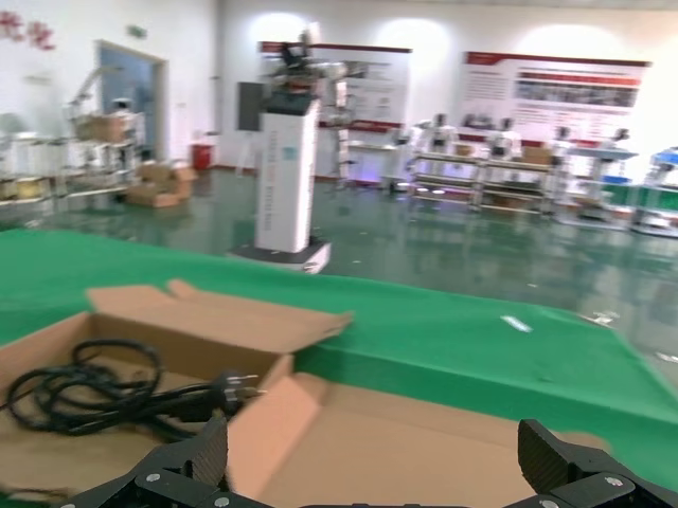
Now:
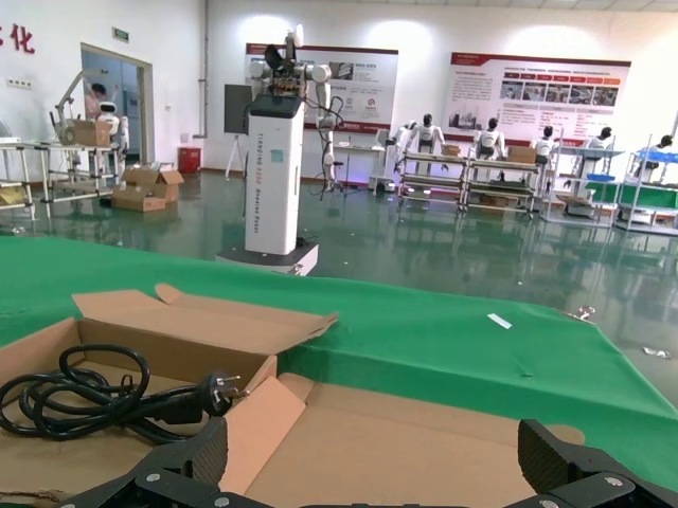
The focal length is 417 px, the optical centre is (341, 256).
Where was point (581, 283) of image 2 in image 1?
[595, 286]
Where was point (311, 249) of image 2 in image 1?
[323, 247]
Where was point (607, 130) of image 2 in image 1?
[623, 132]
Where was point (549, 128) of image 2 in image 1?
[563, 129]
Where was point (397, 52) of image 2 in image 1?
[411, 51]
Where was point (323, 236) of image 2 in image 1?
[334, 234]
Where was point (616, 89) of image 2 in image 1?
[633, 90]
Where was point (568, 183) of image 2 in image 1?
[582, 185]
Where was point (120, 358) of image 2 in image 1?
[133, 353]
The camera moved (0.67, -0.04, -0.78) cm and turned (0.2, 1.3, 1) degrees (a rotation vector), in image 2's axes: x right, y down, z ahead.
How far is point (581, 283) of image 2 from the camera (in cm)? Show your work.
In image 1: (595, 286)
Lens distortion: small
Corrected for the turn = (595, 286) rotated by (-0.2, -1.3, -1) degrees = (583, 283)
Disparity in x = 583 - 581 = 2 px, too small to triangulate
Depth ~ 334.6 cm
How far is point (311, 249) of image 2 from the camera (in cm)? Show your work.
In image 1: (323, 247)
Lens distortion: small
Corrected for the turn = (323, 247) rotated by (-0.2, -1.3, -1) degrees = (313, 249)
Disparity in x = 313 - 311 = 2 px, too small to triangulate
Depth ~ 290.3 cm
